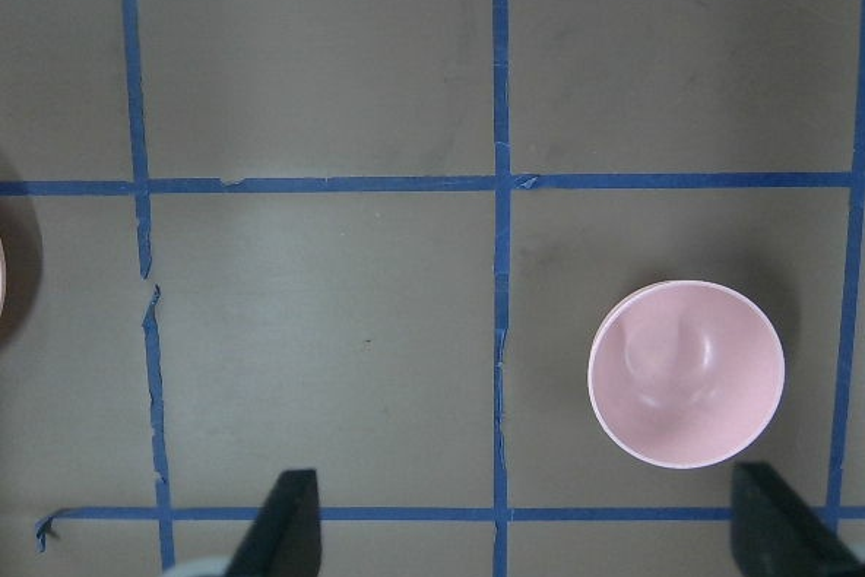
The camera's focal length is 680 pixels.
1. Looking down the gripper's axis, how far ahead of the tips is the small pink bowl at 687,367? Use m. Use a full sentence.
The approach-axis offset between the TCP and the small pink bowl at 687,367 is 0.305 m.
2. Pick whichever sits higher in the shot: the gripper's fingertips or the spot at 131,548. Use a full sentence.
The gripper's fingertips are higher in the shot.
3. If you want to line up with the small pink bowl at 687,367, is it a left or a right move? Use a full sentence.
The lateral correction needed for the small pink bowl at 687,367 is to the right.
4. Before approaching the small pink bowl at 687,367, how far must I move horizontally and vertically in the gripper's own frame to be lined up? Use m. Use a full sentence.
In the gripper's frame, pointing the fingers straight at the small pink bowl at 687,367 calls for a shift of 0.135 m to the right and 0.064 m down.
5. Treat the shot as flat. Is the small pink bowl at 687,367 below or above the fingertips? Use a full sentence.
The small pink bowl at 687,367 appears above the fingertips in the shot.
